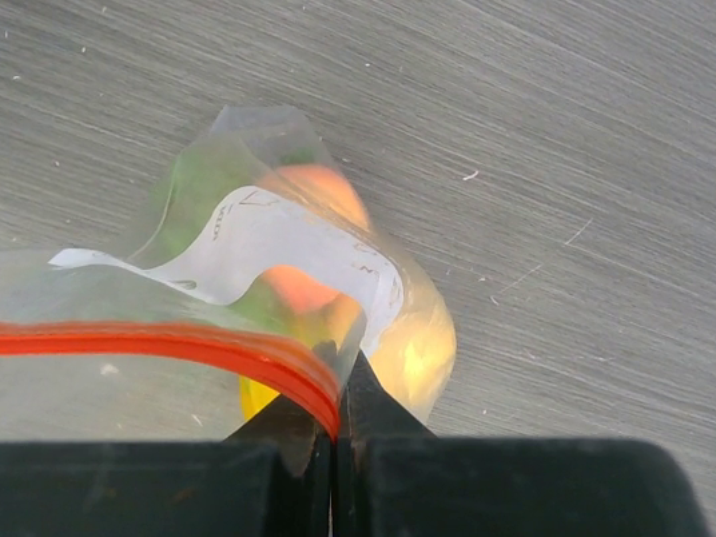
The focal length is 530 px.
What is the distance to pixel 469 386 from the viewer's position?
1.238 ft

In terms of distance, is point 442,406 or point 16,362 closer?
point 16,362

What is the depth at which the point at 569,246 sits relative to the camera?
388mm

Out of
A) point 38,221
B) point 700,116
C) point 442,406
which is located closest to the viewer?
point 38,221

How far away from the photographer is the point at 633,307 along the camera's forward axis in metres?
0.40

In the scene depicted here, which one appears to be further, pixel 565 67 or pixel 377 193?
pixel 565 67

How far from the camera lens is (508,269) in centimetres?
37.9

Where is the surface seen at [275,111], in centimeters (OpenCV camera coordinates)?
(-5.3, -10.1, 34.2)

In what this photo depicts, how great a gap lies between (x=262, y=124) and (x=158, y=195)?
0.263ft

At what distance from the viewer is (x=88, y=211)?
1.055ft

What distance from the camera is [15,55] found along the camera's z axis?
310 millimetres

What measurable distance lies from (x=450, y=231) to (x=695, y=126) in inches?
8.26

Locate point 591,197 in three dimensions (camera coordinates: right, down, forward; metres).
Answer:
(0.171, -0.052, 0.389)

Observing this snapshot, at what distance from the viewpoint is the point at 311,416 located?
0.299ft

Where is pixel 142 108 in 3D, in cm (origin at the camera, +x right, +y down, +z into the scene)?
(-13.4, -9.9, 32.6)

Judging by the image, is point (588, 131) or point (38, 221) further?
point (588, 131)

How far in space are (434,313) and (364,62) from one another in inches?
6.88

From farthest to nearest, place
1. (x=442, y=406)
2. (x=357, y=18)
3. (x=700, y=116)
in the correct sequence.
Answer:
(x=700, y=116) > (x=442, y=406) > (x=357, y=18)

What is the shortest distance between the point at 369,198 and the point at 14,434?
0.899ft

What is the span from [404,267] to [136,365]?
0.613 feet

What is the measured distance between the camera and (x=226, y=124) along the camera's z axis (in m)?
0.34

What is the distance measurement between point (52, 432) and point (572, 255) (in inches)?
14.78

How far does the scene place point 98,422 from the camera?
0.33 m
